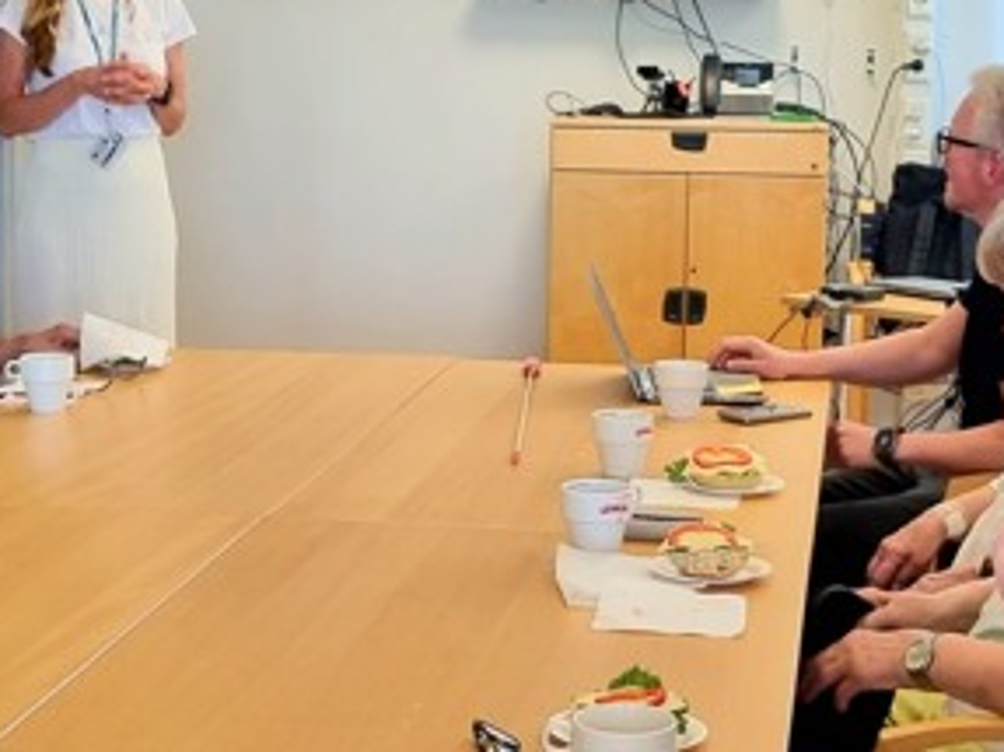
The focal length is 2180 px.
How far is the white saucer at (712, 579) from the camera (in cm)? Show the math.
Opposite edges: (647, 576), (771, 571)
True size ~ 14.9 cm
Size in the image = sqrt((771 - 647)**2 + (576 - 571)**2) = 124 px
Distance = focal length * true size / size in the image = 2180 * 14.9 / 124 = 262.0 cm
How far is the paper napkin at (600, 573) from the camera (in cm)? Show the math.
Opposite edges: (553, 564), (647, 578)
True size ~ 11.5 cm
Size in the image = sqrt((647 - 553)**2 + (578 - 564)**2) = 95 px
Distance = focal length * true size / size in the image = 2180 * 11.5 / 95 = 263.9 cm
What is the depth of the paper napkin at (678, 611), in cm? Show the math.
Opposite edges: (595, 602), (747, 614)
True size ~ 17.4 cm
Size in the image = sqrt((747 - 595)**2 + (614 - 602)**2) = 152 px
Distance = focal length * true size / size in the image = 2180 * 17.4 / 152 = 249.6 cm
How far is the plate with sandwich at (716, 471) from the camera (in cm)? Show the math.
Opposite edges: (665, 477), (779, 477)
True size ~ 16.6 cm
Size in the image = 779 - 665 = 114 px
Distance = focal length * true size / size in the image = 2180 * 16.6 / 114 = 317.4 cm
